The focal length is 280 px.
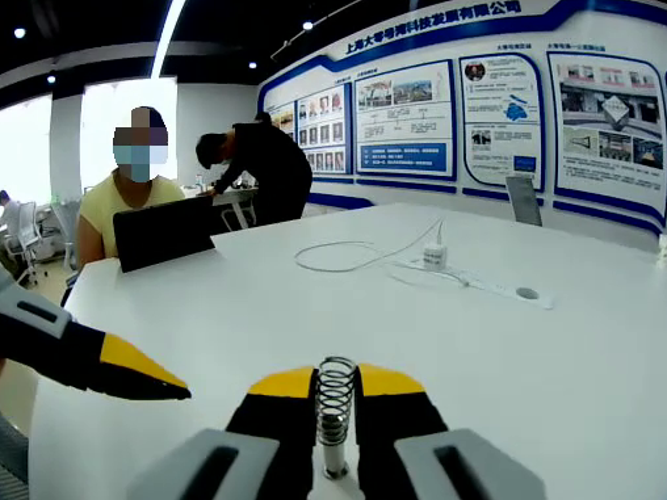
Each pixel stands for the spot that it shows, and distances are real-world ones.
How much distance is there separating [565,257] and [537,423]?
0.50 metres

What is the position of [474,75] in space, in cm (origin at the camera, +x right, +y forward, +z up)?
(111.5, 164.5, 136.5)

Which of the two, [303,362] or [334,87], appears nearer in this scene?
[303,362]

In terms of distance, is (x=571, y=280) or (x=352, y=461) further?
(x=571, y=280)

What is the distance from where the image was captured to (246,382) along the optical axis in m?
0.21

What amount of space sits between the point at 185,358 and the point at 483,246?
60.7cm

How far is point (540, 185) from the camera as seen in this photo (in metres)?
1.53

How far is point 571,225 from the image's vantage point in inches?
54.82

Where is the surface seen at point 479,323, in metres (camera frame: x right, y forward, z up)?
(0.171, 0.284, -0.088)

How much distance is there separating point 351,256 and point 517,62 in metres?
2.08

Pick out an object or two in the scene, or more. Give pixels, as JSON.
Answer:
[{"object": "small metal spring", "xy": [332, 416]}]

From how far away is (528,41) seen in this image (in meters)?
1.19

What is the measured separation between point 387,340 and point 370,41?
10.025 feet

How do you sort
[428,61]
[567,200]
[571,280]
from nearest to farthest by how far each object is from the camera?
[571,280], [567,200], [428,61]

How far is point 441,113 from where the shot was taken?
1990 mm

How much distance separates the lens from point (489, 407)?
0.545 feet

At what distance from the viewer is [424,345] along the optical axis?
0.846 ft

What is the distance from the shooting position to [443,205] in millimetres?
2238
